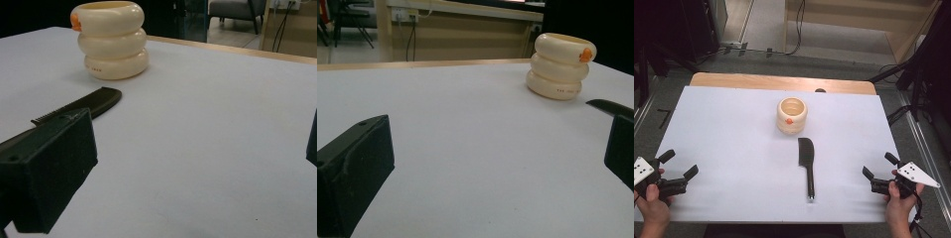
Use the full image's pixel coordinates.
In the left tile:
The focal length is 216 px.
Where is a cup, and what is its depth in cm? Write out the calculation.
Position in the image: (111, 40)
Edges: (79, 43), (146, 37)
Span in pixels = sqrt((146 - 79)^2 + (43 - 37)^2) = 67 px
Physical span ≈ 9.5 cm
Depth = focal length * physical span / span in pixels = 216 * 9.5 / 67 = 30.6 cm
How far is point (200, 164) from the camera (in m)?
0.19
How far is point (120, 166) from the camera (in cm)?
18.8
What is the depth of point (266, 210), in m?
0.15
